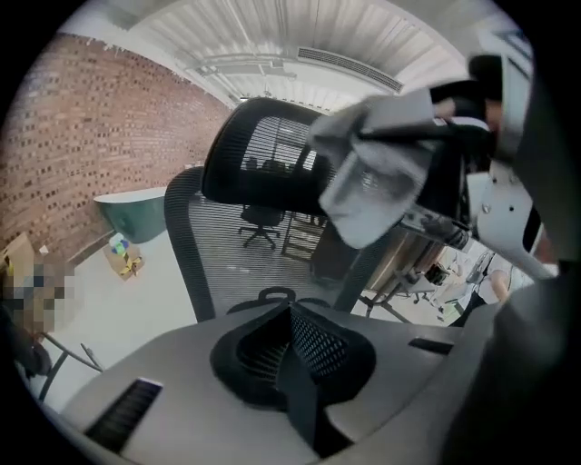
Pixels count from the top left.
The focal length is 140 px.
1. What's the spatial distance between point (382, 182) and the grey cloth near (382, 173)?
0.7 centimeters
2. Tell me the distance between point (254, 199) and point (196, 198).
10.1 centimeters
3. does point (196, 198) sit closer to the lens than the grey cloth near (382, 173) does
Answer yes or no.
no
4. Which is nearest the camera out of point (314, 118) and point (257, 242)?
point (314, 118)
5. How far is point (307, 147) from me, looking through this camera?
17.1 centimeters
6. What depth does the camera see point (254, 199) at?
19.4 centimeters
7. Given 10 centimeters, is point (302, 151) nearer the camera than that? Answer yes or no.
no
